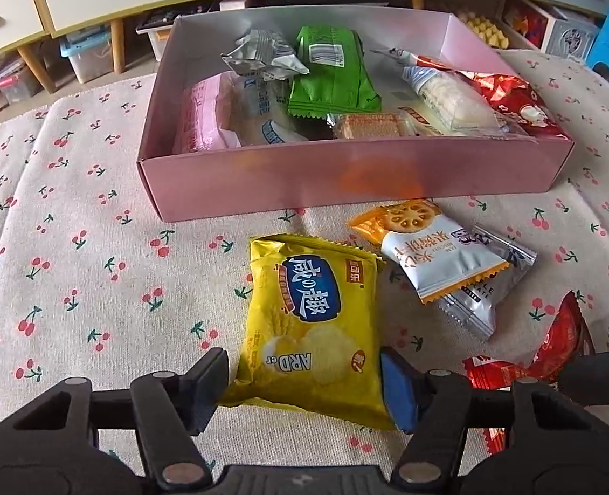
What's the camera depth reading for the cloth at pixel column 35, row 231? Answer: The camera is separated from the cloth at pixel column 35, row 231 by 20.8 centimeters.
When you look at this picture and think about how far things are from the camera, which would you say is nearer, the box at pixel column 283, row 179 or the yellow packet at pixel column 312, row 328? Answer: For the box at pixel column 283, row 179 versus the yellow packet at pixel column 312, row 328, closer to the camera is the yellow packet.
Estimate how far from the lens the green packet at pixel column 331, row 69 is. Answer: The camera sees the green packet at pixel column 331, row 69 at a depth of 22.3 centimeters.
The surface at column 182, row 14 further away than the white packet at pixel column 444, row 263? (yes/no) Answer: yes
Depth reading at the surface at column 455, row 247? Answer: The distance between the lens and the surface at column 455, row 247 is 17.3 centimeters.
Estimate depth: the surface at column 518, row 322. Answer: The depth of the surface at column 518, row 322 is 17.6 centimeters.
